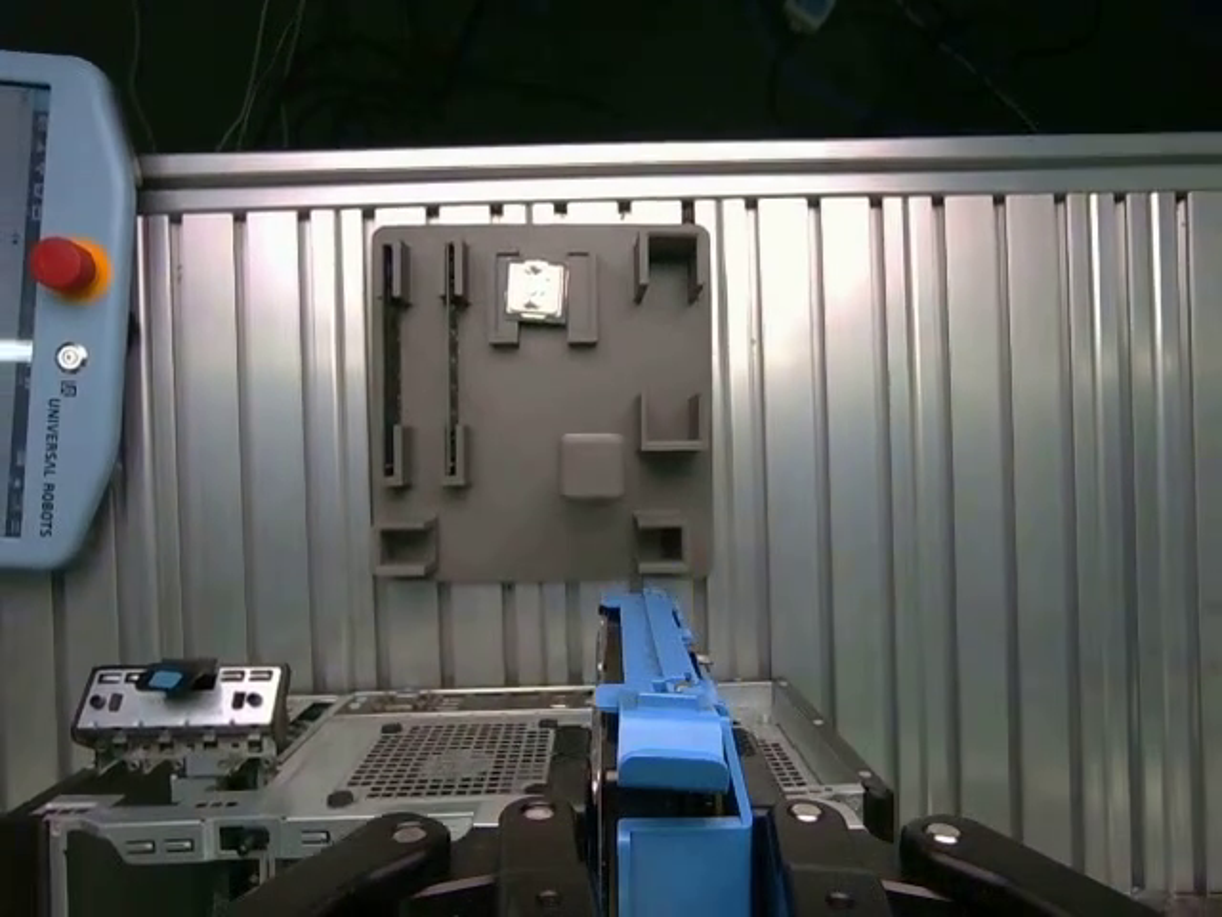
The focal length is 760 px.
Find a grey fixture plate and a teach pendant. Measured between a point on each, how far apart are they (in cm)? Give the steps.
Grey fixture plate: at (539, 402), depth ≈ 45.9 cm
Teach pendant: at (58, 287), depth ≈ 41.1 cm
Difference in the image plane ≈ 26.8 cm
Depth difference = 45.9 − 41.1 = 4.8 cm
Total distance = √(difference in the image plane² + depth difference²) = √(26.8² + 4.8²) = 27.2 cm
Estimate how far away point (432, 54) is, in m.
1.291
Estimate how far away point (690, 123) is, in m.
1.303
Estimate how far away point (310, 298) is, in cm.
46.5
